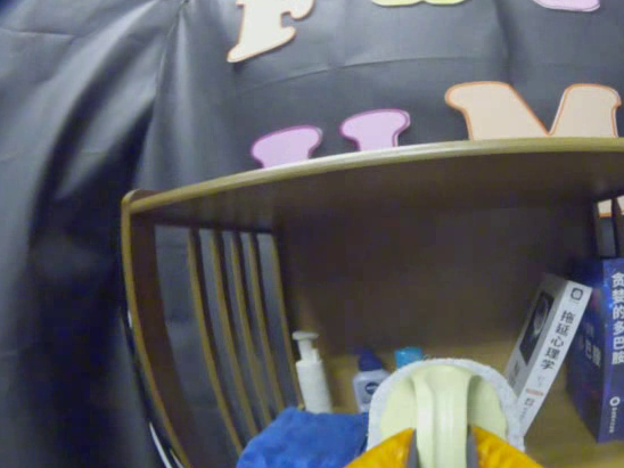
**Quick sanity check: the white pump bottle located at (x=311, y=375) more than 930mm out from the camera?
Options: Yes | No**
No

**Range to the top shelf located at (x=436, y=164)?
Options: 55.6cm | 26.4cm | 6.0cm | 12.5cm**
26.4cm

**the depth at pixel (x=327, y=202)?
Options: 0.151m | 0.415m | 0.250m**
0.415m

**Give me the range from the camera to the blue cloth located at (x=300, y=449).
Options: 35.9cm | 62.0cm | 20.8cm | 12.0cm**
35.9cm

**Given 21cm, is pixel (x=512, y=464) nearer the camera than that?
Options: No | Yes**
Yes

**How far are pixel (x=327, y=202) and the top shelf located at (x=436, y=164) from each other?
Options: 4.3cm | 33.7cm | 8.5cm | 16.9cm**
16.9cm

